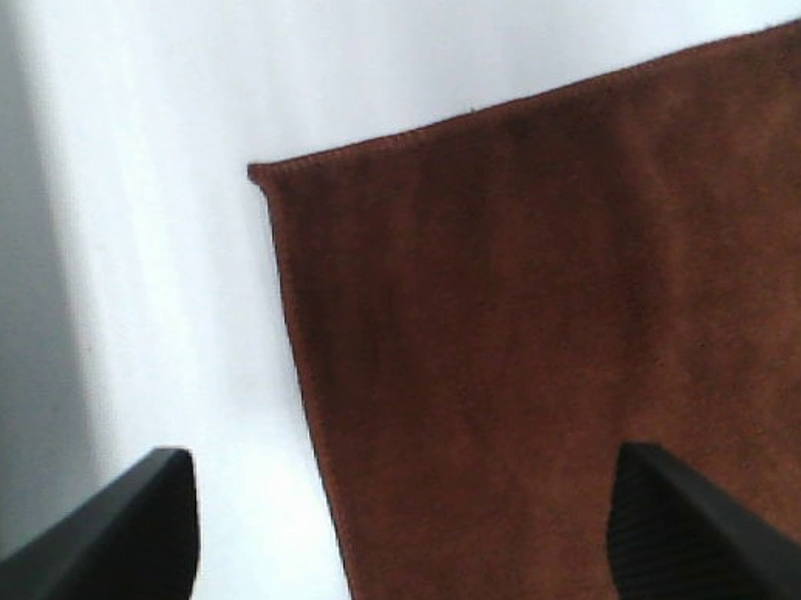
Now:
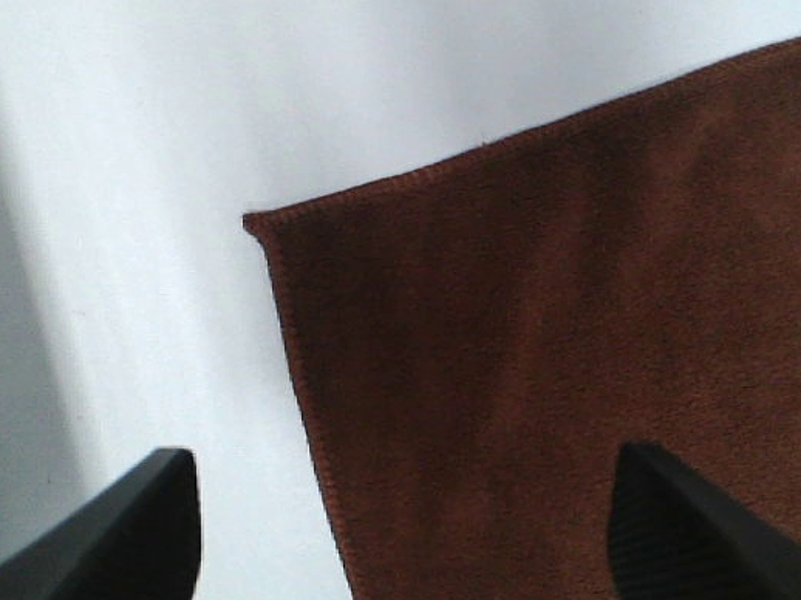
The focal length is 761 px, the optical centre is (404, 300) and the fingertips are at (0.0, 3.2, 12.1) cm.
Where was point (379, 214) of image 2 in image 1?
[373, 170]
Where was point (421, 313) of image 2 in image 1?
[410, 268]
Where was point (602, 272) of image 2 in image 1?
[578, 234]
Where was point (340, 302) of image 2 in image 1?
[336, 252]
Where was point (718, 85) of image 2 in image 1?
[682, 70]
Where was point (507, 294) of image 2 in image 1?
[491, 254]
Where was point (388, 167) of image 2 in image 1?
[384, 128]
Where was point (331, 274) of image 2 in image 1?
[328, 224]
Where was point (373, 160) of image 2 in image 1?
[370, 120]
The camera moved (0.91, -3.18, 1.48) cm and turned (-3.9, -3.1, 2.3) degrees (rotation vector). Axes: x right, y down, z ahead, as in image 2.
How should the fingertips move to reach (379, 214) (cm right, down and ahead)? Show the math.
Same point in image 1: (373, 170)
Lens distortion: small
With the camera's turn undone = (373, 170) rotated by (3.9, 3.1, -2.3) degrees = (408, 117)
Disparity in y = 117 - 214 = -97 px
Pixels from centre = 117 - 300 = -183 px
Depth = (focal length * move down - pixels from centre * move ahead) / disparity = (761 * (-3.18) - (-183) * 1.48) / (-97) = (-2419.98 - (-270.84)) / (-97) = -2149.14 / (-97) = 22.2 cm
Right of the camera = (x - centre x) * depth / focal length = (379 - 404) * 22.2 / 761 = -0.7 cm
Down from the camera = (y - centre y) * depth / focal length = (214 - 300) * 22.2 / 761 = -2.5 cm
Offset = (right, down, depth) - fingertips = (-0.7, -2.5, 22.2) - (0.0, 3.2, 12.1) = (-0.7, -5.7, 10.1) cm
Between the fingers? no
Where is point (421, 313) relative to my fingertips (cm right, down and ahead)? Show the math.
Same point in image 1: (410, 268)
Lens distortion: small
With the camera's turn undone = (410, 268) rotated by (3.9, 3.1, -2.3) degrees = (449, 215)
Disparity in y = 215 - 313 = -98 px
Pixels from centre = 215 - 300 = -85 px
Depth = (focal length * move down - pixels from centre * move ahead) / disparity = (761 * (-3.18) - (-85) * 1.48) / (-98) = (-2419.98 - (-125.8)) / (-98) = -2294.18 / (-98) = 23.4 cm
Right of the camera = (x - centre x) * depth / focal length = (421 - 404) * 23.4 / 761 = 0.5 cm
Down from the camera = (y - centre y) * depth / focal length = (313 - 300) * 23.4 / 761 = 0.4 cm
Offset = (right, down, depth) - fingertips = (0.5, 0.4, 23.4) - (0.0, 3.2, 12.1) = (0.5, -2.8, 11.3) cm
Between the fingers? no
